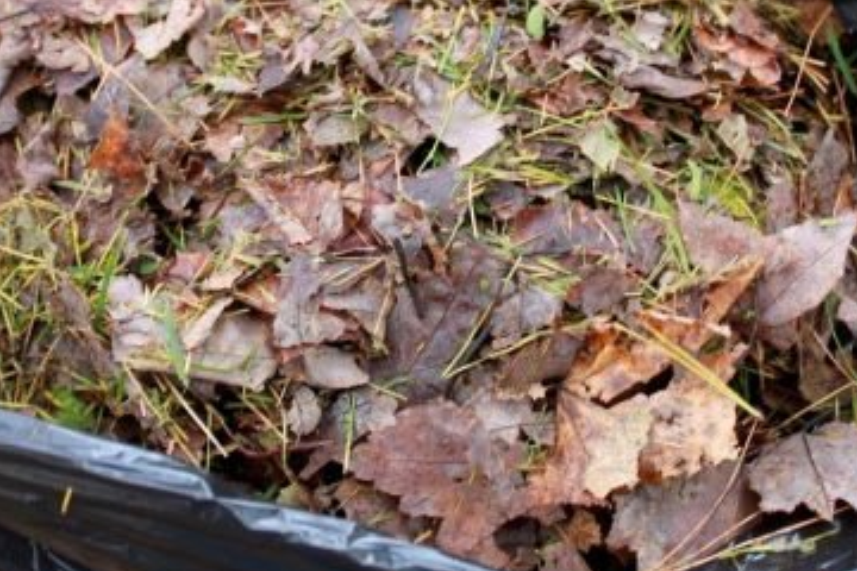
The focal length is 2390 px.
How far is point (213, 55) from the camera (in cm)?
113.8
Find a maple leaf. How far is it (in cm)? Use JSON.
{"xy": [779, 258], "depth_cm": 104.6}
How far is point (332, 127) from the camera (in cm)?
109.7
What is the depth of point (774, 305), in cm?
104.4
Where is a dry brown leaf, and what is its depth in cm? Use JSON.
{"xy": [446, 474], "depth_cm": 100.4}
